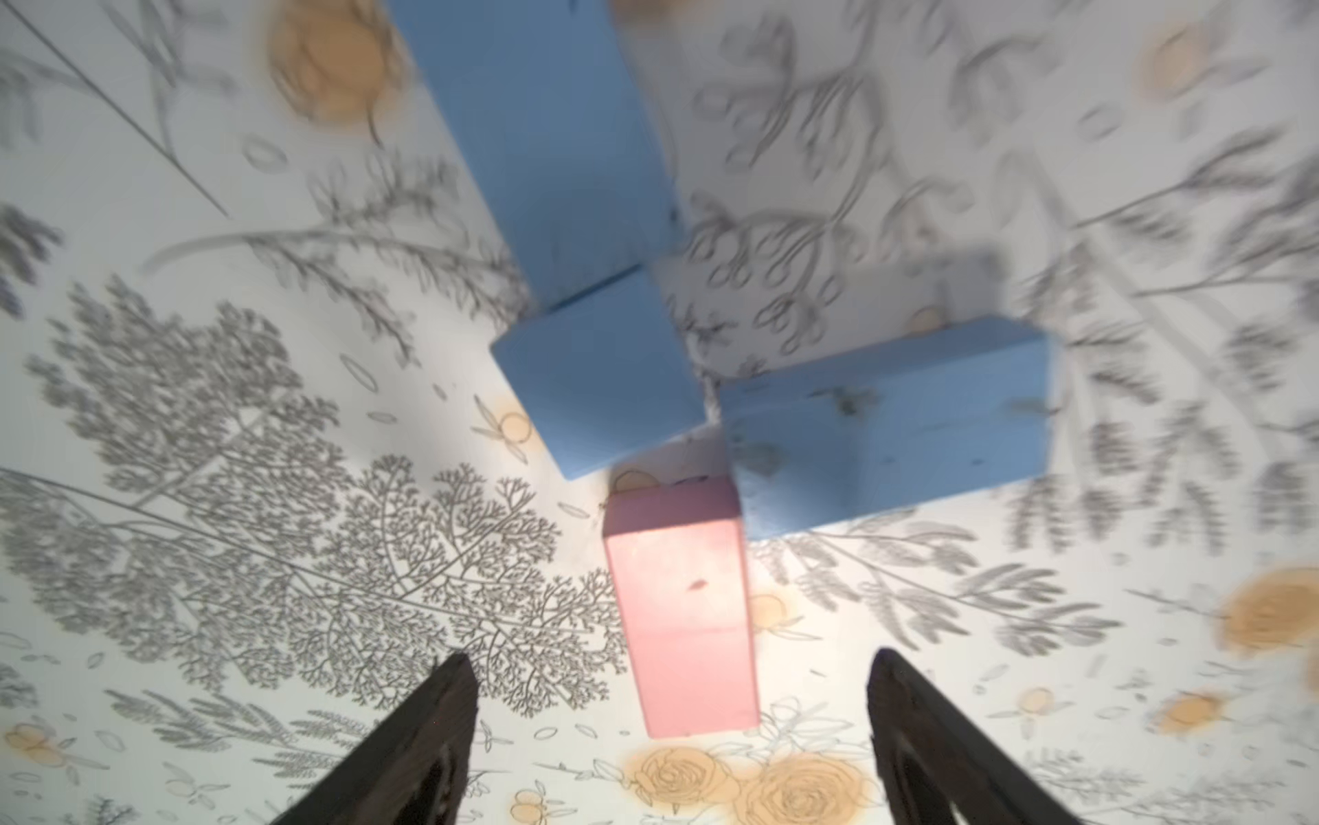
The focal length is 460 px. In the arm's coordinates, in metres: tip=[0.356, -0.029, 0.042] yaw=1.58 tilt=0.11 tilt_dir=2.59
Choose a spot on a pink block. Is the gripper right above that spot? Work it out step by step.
Pink block: at (670, 528)
Where the gripper would land: (663, 630)
Offset right in the picture ≈ 0.002 m
Offset up in the picture ≈ 0.026 m
Picture right, in the arm's axes = (cos(yaw), sin(yaw)) = (cos(1.58), sin(1.58)) = (-0.009, 1.000)
Picture up, in the arm's axes = (-sin(yaw), cos(yaw)) = (-1.000, -0.009)
Move = offset right × picture right + offset up × picture up = 0.002 × (-0.009, 1.000) + 0.026 × (-1.000, -0.009) = (-0.026, 0.002) m
New position = tip + move = (0.356, -0.029) + (-0.026, 0.002) = (0.330, -0.027) m
Length of the move = √((-0.026)² + 0.002²) = 0.026 m
Lined up (within 0.02 m)? 0.026 ≥ 0.02, so no
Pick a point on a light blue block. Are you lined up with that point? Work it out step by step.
Light blue block: at (593, 362)
Where the gripper would land: (663, 630)
Offset right in the picture ≈ -0.011 m
Offset up in the picture ≈ 0.059 m
Picture right, in the arm's axes = (cos(yaw), sin(yaw)) = (cos(1.58), sin(1.58)) = (-0.009, 1.000)
Picture up, in the arm's axes = (-sin(yaw), cos(yaw)) = (-1.000, -0.009)
Move = offset right × picture right + offset up × picture up = -0.011 × (-0.009, 1.000) + 0.059 × (-1.000, -0.009) = (-0.059, -0.012) m
New position = tip + move = (0.356, -0.029) + (-0.059, -0.012) = (0.297, -0.041) m
Length of the move = √((-0.059)² + (-0.012)²) = 0.060 m
Lined up (within 0.02 m)? 0.060 ≥ 0.02, so no
